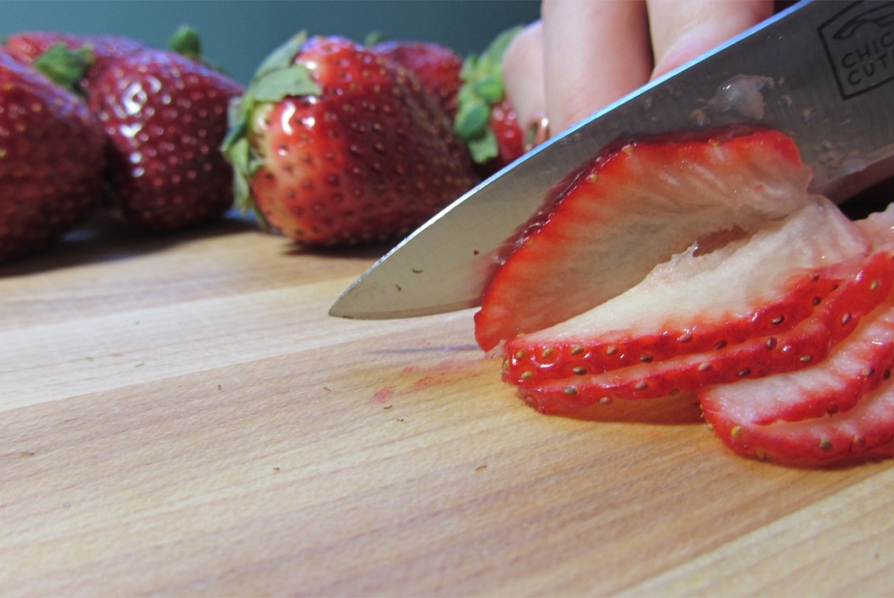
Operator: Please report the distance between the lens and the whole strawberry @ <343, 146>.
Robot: 18.3 cm
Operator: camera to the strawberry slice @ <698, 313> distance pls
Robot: 12.4 cm
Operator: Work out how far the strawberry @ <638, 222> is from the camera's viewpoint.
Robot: 13.1 cm
